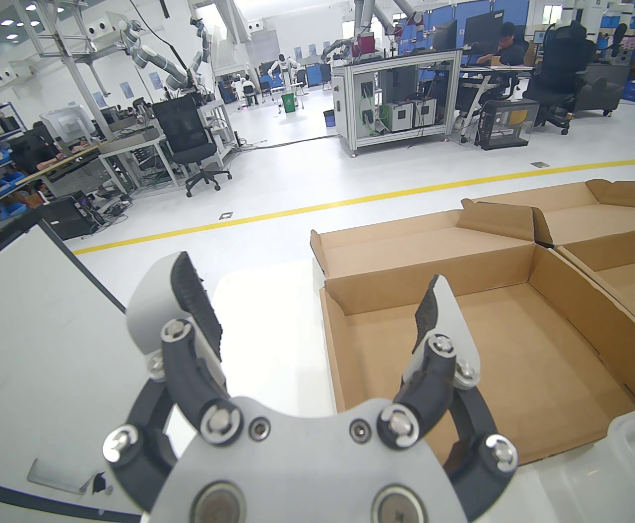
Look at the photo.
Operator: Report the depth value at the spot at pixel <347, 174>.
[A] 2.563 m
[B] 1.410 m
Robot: A
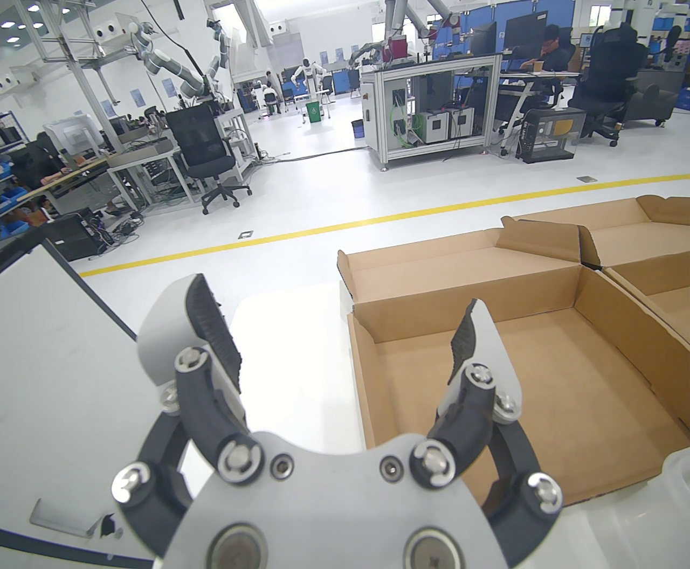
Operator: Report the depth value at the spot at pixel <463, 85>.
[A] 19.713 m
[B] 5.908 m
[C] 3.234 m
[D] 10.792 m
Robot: C
